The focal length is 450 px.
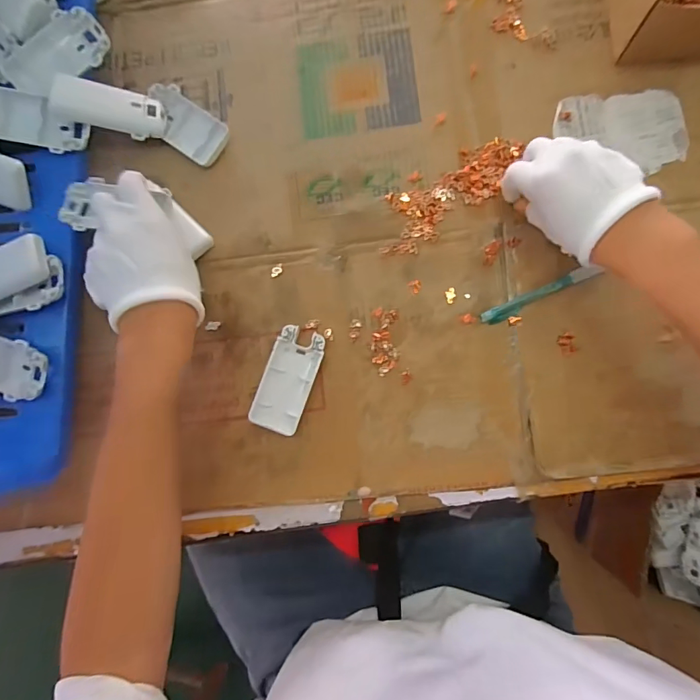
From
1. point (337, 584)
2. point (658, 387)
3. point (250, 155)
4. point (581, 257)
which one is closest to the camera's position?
point (581, 257)

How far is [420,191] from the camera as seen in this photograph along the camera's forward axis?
421 mm

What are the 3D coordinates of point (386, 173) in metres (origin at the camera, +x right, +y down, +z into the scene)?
(0.035, -0.168, 0.426)

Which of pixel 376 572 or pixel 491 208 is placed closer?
pixel 491 208

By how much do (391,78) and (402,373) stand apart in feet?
0.944

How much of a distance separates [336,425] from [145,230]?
8.90 inches

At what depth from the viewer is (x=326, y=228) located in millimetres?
428

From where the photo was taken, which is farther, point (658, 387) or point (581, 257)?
point (658, 387)

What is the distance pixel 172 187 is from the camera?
1.439 feet

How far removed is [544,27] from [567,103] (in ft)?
0.264

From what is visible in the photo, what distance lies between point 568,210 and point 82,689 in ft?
1.482

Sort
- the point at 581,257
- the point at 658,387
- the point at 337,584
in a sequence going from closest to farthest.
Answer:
the point at 581,257
the point at 658,387
the point at 337,584

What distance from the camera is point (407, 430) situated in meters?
0.409

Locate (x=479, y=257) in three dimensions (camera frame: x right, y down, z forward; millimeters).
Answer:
(120, -85, 413)

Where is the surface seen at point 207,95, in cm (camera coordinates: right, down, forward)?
(-14.4, -25.6, 45.0)

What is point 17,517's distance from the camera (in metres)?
0.419

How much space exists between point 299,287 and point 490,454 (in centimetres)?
23.1

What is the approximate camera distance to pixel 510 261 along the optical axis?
41.1 centimetres

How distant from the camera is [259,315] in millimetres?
423

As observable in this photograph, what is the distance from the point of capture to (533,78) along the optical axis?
0.429 m

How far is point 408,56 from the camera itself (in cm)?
43.7

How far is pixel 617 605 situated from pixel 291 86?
83.2 cm
